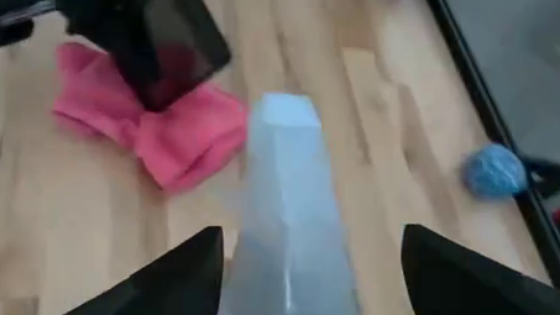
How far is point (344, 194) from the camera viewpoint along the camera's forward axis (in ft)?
1.37

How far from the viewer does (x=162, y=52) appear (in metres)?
0.32

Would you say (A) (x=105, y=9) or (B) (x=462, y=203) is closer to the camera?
(A) (x=105, y=9)

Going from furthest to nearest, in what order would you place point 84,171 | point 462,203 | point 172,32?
point 462,203 → point 84,171 → point 172,32

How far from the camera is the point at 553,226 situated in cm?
46.1

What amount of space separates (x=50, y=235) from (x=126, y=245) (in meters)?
0.06

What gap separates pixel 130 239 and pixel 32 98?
0.16 meters

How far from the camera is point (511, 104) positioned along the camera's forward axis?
2.20 metres

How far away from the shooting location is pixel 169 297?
64mm

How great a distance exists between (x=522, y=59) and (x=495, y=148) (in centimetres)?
241.9

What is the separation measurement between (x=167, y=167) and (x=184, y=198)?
0.110 feet

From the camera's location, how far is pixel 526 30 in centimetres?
264.7

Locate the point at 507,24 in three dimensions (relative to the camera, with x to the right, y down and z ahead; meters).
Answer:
(1.471, -0.860, 2.614)

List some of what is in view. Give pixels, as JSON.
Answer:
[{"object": "bottle", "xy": [289, 224]}]

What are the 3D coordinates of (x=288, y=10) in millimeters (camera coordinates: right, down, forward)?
(12, -194, 540)

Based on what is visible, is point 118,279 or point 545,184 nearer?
point 118,279

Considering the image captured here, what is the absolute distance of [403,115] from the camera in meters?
0.51

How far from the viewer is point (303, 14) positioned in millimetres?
547
